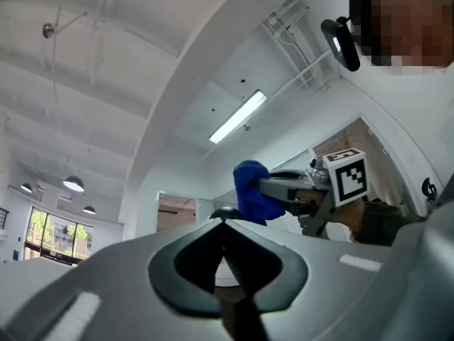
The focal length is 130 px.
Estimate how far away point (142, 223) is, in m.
2.04
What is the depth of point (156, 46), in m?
1.43
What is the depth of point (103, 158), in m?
2.67
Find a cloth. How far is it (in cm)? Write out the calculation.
Pixel: (253, 190)
Edges: (240, 163), (267, 220)
Apparent size = √((267 - 240)² + (220 - 163)²) = 63 px
True size ≈ 11.4 cm
Distance from the camera = focal length · true size / apparent size = 130 · 11.4 / 63 = 23.5 cm
